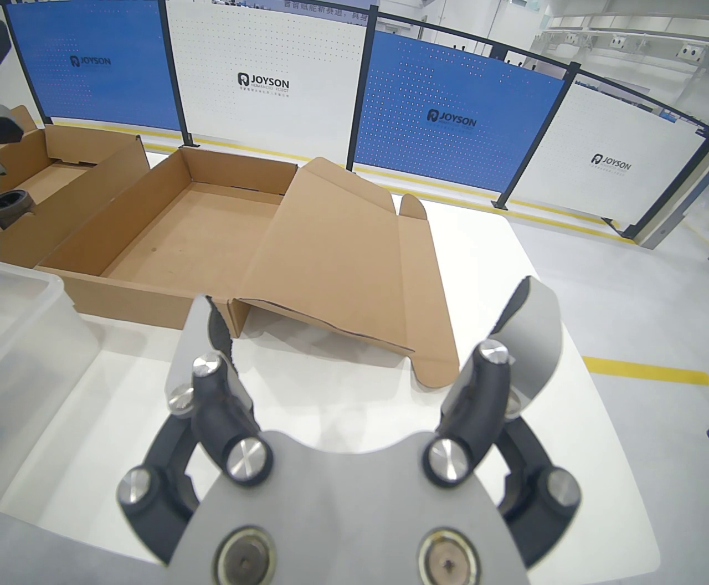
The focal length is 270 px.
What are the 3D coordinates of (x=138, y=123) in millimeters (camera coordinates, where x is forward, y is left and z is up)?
(2246, 1950, 1439)

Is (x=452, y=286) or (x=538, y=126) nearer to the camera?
(x=452, y=286)

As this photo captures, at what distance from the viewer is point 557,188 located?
231.5 cm

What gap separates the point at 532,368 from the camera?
3.25 inches

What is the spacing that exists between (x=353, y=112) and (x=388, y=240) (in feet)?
6.926

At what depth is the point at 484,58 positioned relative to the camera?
1.745m

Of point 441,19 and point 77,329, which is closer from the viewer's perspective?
point 77,329

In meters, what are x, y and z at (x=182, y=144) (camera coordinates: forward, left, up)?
(2.296, 1.539, 1.236)

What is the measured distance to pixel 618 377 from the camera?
129.7cm

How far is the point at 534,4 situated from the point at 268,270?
3.637 meters

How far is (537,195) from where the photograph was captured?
7.842ft

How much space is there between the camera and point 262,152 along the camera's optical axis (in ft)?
7.779

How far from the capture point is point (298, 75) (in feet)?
6.383

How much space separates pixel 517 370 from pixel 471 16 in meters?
3.348

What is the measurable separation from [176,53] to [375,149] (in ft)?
5.619

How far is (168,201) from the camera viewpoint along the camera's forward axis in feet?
1.449

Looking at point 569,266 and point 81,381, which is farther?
point 569,266

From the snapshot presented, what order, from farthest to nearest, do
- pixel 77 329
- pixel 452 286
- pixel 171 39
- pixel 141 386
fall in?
pixel 171 39, pixel 452 286, pixel 141 386, pixel 77 329

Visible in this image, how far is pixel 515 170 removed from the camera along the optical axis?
2.270m

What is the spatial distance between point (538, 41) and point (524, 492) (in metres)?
3.787

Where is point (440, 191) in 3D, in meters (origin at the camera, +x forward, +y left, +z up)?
(2.423, -0.795, 0.835)

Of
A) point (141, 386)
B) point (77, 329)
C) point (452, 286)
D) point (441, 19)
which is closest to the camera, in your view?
point (77, 329)

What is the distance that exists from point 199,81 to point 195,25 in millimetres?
374
